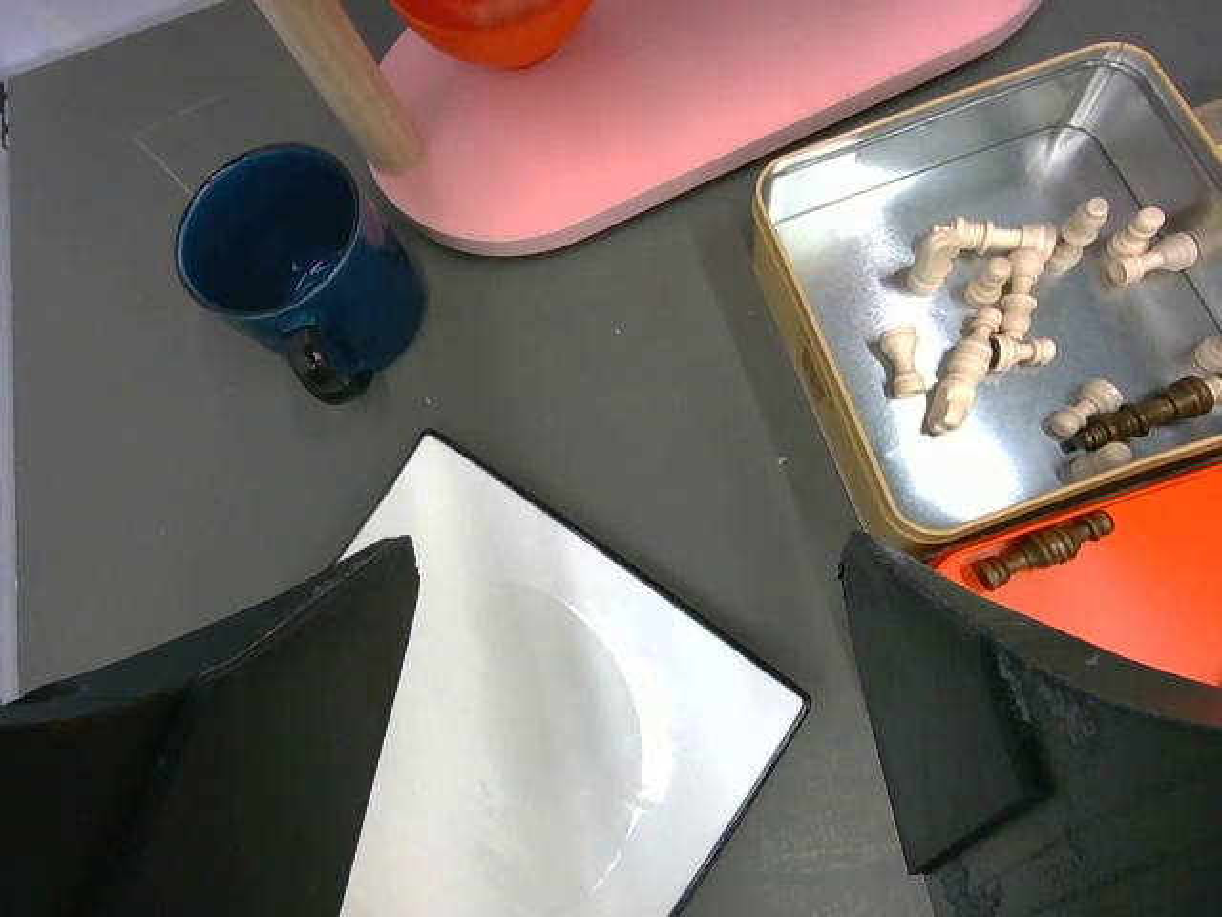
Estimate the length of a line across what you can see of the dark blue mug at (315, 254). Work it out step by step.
True size ≈ 8.0 cm
Edge pixels: (240, 330), (370, 200)
Size in pixels = sqrt((370 - 240)^2 + (330 - 200)^2) = 184 px
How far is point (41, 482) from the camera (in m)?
0.410
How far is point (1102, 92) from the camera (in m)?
0.346
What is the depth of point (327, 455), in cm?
38.8
